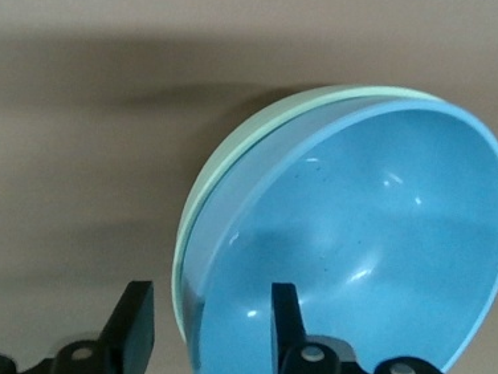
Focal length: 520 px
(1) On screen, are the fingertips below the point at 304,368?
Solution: no
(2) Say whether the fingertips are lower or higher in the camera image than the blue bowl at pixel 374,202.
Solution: lower
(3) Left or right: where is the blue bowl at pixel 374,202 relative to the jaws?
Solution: right
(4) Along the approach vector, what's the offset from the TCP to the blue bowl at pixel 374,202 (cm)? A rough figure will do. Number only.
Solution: 6
